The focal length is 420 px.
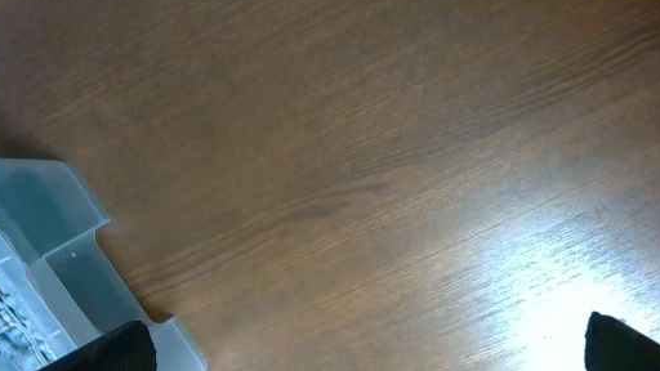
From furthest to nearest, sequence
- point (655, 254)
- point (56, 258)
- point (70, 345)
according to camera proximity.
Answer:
1. point (655, 254)
2. point (56, 258)
3. point (70, 345)

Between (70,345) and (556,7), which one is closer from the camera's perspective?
(70,345)

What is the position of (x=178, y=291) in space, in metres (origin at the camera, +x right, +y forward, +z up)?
(-0.137, 0.386, -0.097)

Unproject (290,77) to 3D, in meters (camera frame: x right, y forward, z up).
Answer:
(-0.033, 0.357, 0.091)

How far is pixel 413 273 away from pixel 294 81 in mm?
199

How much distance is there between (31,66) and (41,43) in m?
0.02

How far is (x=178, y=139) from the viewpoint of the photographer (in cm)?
36.8

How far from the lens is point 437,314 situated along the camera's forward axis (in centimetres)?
38.1

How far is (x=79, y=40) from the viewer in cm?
35.9

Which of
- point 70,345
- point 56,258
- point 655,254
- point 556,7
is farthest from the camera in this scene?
point 655,254

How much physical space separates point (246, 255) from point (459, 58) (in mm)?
253

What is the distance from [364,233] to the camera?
373 mm

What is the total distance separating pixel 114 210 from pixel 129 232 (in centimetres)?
2.3

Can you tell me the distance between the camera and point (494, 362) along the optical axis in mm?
385

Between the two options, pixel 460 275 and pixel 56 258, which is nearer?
pixel 56 258

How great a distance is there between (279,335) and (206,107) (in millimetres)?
215

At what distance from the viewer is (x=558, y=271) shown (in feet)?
1.22

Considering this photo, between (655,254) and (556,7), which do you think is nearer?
(556,7)

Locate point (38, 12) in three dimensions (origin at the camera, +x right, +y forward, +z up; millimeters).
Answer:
(-241, 358, 143)

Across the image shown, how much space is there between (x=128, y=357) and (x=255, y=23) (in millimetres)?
315

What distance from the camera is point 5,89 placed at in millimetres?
367

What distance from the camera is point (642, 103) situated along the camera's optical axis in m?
0.35

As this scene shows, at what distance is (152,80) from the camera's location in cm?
36.2
